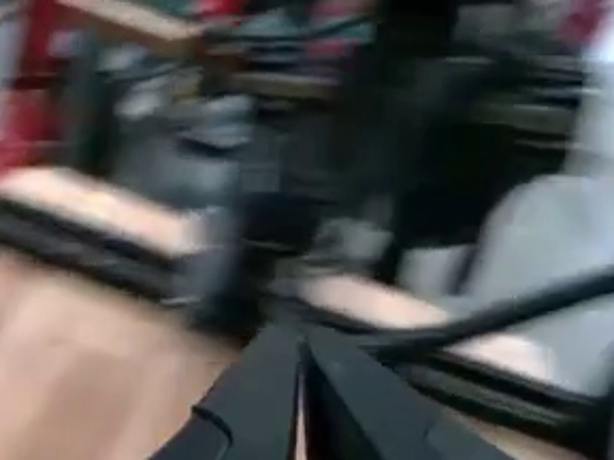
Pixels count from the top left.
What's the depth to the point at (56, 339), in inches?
21.9 in

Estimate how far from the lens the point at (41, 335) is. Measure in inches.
21.9 in

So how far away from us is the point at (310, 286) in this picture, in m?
0.694 m

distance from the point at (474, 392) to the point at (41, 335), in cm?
41.4 cm

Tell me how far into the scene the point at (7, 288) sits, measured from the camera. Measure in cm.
59.1 cm

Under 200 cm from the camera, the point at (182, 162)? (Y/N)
N

